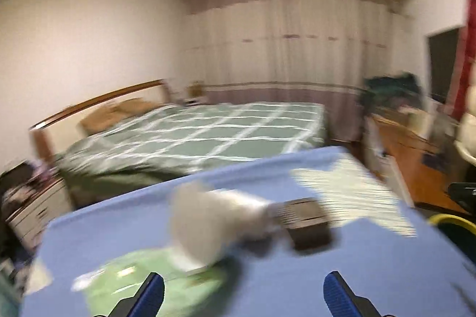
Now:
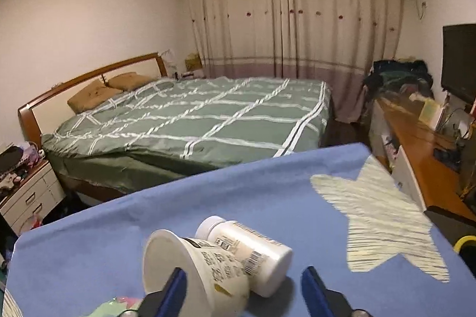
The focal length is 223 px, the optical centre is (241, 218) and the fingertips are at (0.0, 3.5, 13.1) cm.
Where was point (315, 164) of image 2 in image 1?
[295, 161]
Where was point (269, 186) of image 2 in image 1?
[257, 177]
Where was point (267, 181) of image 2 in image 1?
[255, 174]
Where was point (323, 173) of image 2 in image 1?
[302, 167]
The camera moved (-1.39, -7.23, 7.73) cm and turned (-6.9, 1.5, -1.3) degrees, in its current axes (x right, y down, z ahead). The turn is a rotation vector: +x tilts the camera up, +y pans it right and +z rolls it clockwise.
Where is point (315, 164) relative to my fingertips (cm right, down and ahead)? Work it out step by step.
Match in image 1: (295, 161)
Lens distortion: small
Corrected for the turn = (295, 161) rotated by (6.9, -1.5, 1.3) degrees = (292, 133)
Shift in y = 133 - 164 = -31 px
Pixels from centre = 133 - 218 = -85 px
Depth = (focal length * move down - pixels from centre * move ahead) / shift = (223 * (-7.23) - (-85) * 7.73) / (-31) = (-1612.29 - (-657.05)) / (-31) = -955.24 / (-31) = 30.8 cm
Right of the camera ~ 10.9 cm
Down from the camera ~ -8.0 cm
From the fingertips = (right, down, depth) - fingertips = (10.9, -8.0, 30.8) - (0.0, 3.5, 13.1) = (10.9, -11.5, 17.7) cm
Between the fingers? no
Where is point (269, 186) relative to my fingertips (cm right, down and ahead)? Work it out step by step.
Match in image 1: (257, 177)
Lens distortion: small
Corrected for the turn = (257, 177) rotated by (6.9, -1.5, 1.3) degrees = (253, 149)
Shift in y = 149 - 186 = -37 px
Pixels from centre = 149 - 218 = -69 px
Depth = (focal length * move down - pixels from centre * move ahead) / shift = (223 * (-7.23) - (-69) * 7.73) / (-37) = (-1612.29 - (-533.37)) / (-37) = -1078.92 / (-37) = 29.2 cm
Right of the camera ~ 3.8 cm
Down from the camera ~ -4.3 cm
From the fingertips = (right, down, depth) - fingertips = (3.8, -4.3, 29.2) - (0.0, 3.5, 13.1) = (3.8, -7.8, 16.1) cm
Between the fingers? no
